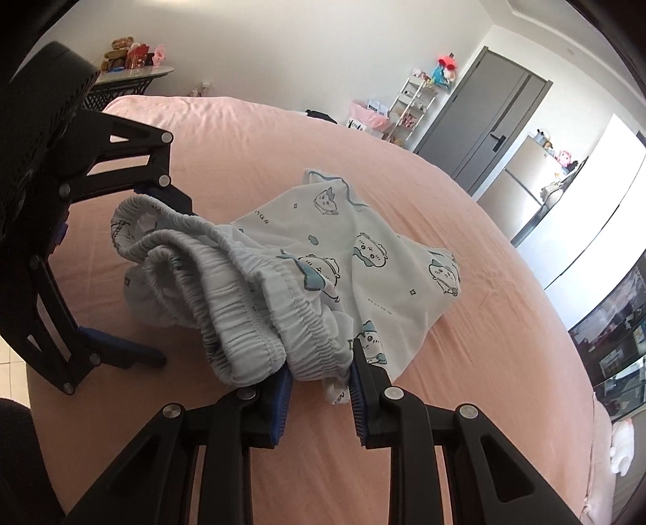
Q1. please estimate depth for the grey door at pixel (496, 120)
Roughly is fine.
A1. ~1.67 metres

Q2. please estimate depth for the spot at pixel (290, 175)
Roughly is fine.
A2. ~0.35 metres

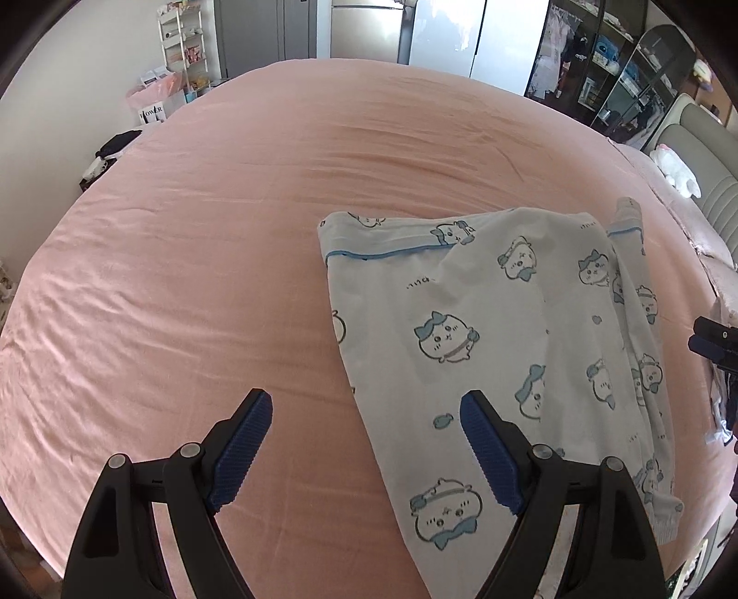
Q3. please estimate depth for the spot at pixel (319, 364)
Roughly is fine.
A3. ~0.15 metres

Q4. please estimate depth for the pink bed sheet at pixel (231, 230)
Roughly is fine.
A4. ~0.20 metres

